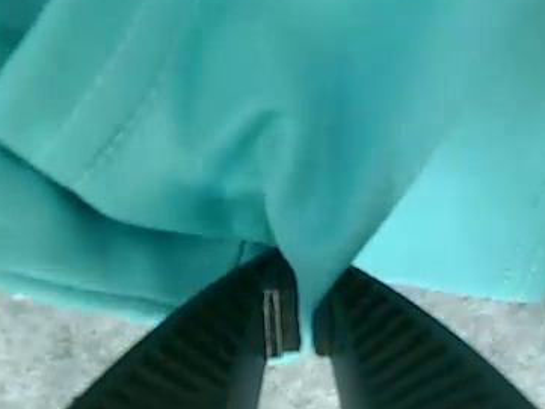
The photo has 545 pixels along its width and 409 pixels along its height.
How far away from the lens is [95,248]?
0.415 feet

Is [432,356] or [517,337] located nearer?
[432,356]

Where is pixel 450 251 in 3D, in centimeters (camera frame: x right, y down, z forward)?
(4.2, 1.1, 15.9)

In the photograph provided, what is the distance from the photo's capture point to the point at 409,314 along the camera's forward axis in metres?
0.110

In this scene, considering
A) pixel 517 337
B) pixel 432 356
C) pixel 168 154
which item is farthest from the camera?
pixel 517 337

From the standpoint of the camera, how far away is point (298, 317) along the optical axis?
125mm

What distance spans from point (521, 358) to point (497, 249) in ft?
0.212

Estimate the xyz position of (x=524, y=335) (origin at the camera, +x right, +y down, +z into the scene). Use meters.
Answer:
(0.077, 0.040, 0.205)

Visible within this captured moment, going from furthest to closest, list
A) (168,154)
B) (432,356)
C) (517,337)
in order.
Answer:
(517,337) > (168,154) > (432,356)

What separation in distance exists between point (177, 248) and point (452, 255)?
67 mm

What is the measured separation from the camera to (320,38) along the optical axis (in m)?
0.116

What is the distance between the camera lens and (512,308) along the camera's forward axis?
0.197 m

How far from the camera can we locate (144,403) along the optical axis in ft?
0.308

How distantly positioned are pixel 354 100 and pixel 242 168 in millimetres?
24

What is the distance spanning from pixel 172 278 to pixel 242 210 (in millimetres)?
18

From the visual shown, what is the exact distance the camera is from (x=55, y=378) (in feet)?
0.587

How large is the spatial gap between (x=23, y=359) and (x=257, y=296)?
0.081 meters

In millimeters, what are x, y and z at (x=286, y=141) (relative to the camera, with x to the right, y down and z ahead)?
(2, -11, 122)

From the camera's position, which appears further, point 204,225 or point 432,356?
point 204,225

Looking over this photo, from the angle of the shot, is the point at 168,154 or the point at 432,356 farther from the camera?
the point at 168,154

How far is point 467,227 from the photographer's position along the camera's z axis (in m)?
0.156

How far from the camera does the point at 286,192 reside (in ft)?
0.408

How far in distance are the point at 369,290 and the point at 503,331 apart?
102 mm
